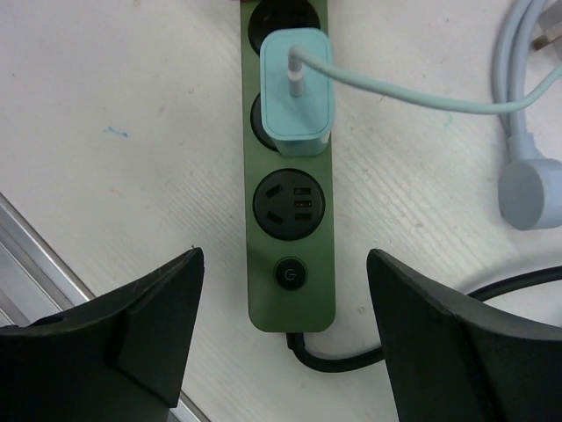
Operator: what depth is the spot at <272, 68> at
A) 26.5 centimetres B) 109.4 centimetres C) 53.9 centimetres D) 13.0 centimetres
Robot: D
Operator: what depth is the spot at <75, 182> at
A) 6.3 centimetres B) 11.6 centimetres C) 21.5 centimetres
Robot: C
Operator: what depth is the spot at <198, 100> at
A) 44.1 centimetres B) 20.8 centimetres
Robot: B
Operator: what depth is the spot at <544, 243> at
A) 185.3 centimetres B) 87.2 centimetres C) 41.0 centimetres D) 19.3 centimetres
Robot: D
Operator: what depth is the spot at <248, 352> at
A) 20.7 centimetres B) 4.9 centimetres C) 10.0 centimetres
Robot: A
Operator: what depth is the spot at <306, 165> at
A) 7.9 centimetres B) 17.2 centimetres C) 37.5 centimetres
Robot: B
